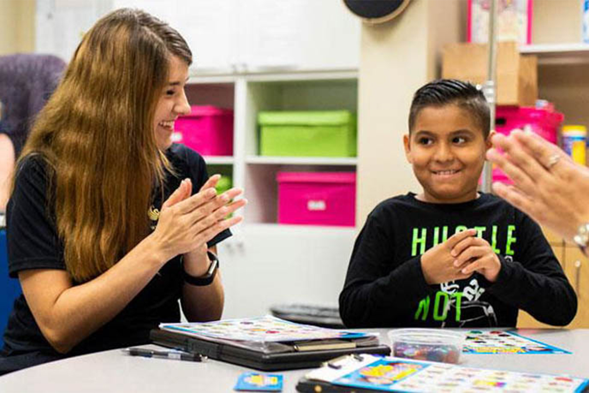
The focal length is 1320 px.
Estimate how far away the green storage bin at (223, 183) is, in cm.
360.1
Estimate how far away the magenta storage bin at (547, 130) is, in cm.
328.6
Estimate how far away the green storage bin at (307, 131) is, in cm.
347.7
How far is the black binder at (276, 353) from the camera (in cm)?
182.5
